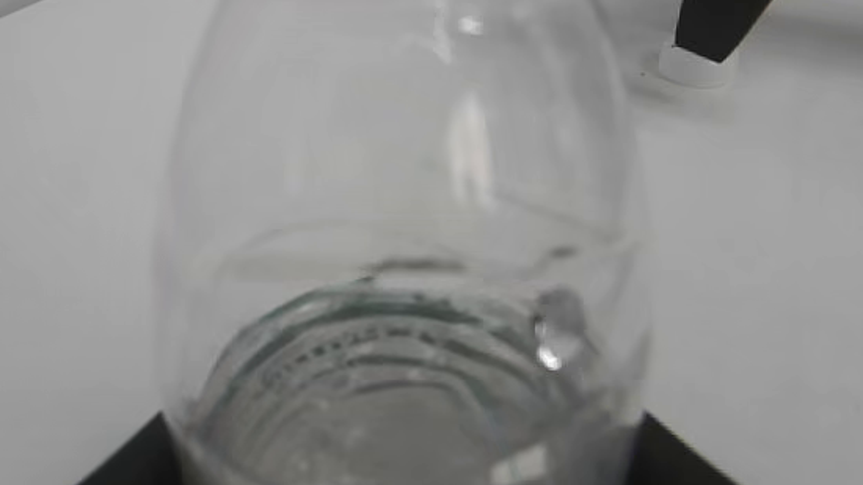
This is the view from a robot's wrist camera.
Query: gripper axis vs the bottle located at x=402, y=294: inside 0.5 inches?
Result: no
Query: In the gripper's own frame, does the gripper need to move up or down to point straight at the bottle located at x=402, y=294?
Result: down
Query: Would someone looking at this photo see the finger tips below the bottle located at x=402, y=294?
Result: yes
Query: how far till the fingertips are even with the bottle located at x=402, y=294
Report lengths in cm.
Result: ~11.6 centimetres
